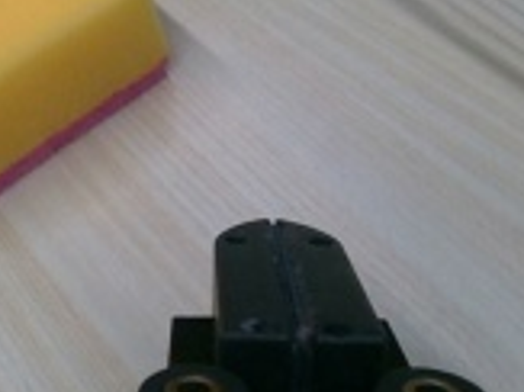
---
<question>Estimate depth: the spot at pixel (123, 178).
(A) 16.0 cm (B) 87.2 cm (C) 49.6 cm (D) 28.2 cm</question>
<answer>A</answer>
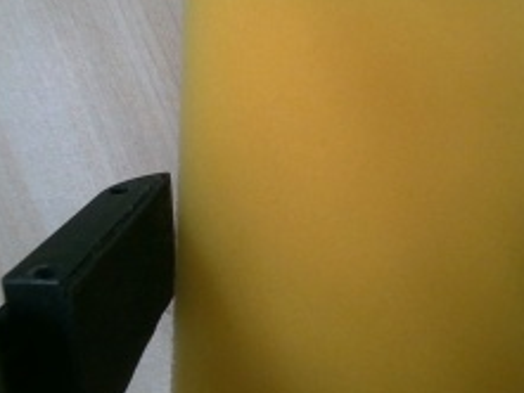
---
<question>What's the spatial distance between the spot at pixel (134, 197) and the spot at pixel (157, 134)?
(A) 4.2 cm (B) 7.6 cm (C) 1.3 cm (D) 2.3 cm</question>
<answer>A</answer>
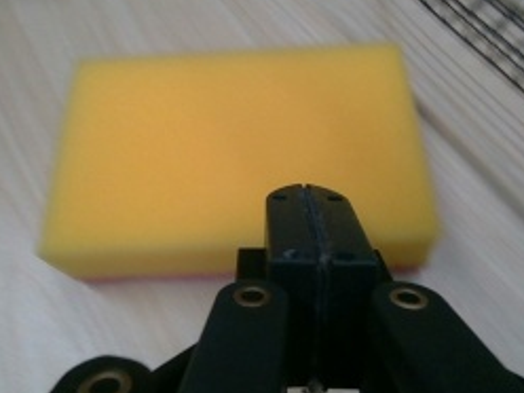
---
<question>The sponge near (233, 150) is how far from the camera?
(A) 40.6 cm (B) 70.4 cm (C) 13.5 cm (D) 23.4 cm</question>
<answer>C</answer>
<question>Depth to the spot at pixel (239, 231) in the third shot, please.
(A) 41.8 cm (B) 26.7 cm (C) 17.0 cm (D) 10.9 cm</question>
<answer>D</answer>
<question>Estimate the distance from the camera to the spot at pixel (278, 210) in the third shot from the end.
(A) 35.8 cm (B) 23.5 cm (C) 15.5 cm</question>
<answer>C</answer>
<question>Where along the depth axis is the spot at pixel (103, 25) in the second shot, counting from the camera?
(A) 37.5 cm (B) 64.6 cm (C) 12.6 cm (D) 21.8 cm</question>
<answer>C</answer>
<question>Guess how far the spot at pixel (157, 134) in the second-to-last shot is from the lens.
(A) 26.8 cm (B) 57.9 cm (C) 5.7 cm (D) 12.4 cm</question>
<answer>D</answer>
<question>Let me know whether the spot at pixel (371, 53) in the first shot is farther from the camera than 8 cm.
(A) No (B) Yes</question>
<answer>B</answer>
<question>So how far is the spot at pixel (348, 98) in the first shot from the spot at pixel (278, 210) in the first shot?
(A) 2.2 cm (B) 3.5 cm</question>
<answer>B</answer>
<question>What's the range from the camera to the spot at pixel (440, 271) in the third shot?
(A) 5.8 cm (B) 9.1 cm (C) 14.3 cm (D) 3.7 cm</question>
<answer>C</answer>
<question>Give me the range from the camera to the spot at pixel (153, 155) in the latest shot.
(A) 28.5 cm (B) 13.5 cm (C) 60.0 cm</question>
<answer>B</answer>
